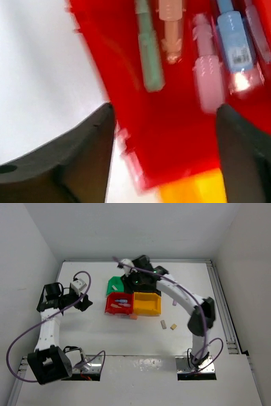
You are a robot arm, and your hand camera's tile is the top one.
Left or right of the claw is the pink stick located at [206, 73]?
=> right
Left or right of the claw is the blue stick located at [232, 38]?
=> right
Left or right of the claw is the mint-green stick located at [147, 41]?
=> left
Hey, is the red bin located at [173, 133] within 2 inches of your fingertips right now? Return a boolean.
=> false
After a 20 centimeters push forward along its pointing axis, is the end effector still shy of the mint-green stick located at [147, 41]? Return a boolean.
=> false
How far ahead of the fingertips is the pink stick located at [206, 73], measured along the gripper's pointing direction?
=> 3.1 inches
